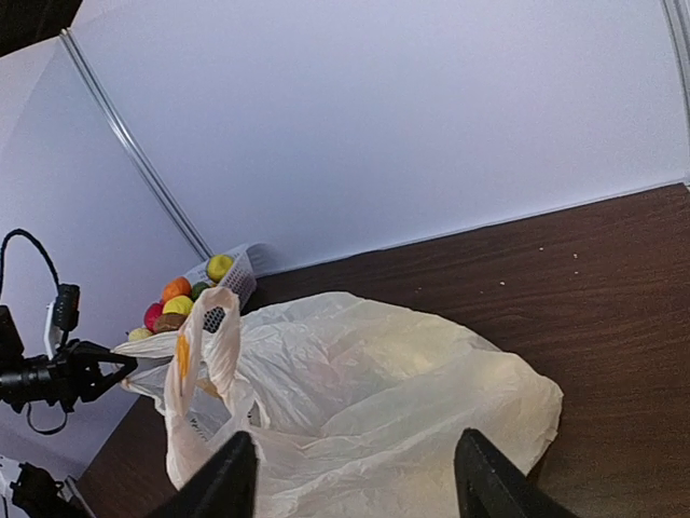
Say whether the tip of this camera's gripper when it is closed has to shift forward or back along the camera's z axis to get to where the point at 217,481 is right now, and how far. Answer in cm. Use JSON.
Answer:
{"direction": "back", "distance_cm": 2.4}

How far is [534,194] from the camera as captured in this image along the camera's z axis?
571 millimetres

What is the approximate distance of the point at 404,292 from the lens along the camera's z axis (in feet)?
1.904

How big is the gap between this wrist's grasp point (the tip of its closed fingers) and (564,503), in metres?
0.262

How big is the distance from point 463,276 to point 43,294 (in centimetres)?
87.8

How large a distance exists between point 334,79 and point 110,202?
0.664m

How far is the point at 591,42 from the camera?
39.0 cm

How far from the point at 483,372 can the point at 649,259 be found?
28.7cm

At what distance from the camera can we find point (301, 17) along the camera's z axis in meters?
0.541

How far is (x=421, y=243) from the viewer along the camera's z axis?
0.684 meters

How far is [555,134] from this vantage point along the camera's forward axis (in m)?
0.497

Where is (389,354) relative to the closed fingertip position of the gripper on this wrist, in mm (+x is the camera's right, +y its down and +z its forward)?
(40, 49, 285)

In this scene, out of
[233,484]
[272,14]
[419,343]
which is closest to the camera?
[233,484]

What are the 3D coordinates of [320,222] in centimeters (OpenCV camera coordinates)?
(-6.5, -7.4, 80.0)

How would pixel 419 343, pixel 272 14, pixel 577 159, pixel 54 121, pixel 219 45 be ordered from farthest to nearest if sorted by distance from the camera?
pixel 54 121 → pixel 219 45 → pixel 272 14 → pixel 577 159 → pixel 419 343

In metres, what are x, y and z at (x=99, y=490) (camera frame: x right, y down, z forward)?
(-0.484, 0.451, 0.490)

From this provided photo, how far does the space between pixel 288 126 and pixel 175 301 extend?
424mm

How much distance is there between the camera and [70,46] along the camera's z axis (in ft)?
2.319

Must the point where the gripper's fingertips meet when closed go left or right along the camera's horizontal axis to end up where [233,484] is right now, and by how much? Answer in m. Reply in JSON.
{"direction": "left", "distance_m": 0.031}

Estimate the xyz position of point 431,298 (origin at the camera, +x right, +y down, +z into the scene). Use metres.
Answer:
(0.121, 0.062, 0.535)

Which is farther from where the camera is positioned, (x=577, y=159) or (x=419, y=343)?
(x=577, y=159)

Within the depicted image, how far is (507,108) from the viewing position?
1.669 ft

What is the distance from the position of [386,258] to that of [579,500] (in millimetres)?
538

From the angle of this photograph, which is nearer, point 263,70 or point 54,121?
point 263,70

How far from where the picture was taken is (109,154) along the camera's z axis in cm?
82.3

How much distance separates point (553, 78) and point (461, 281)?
0.346 meters

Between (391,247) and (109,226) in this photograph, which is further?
(109,226)
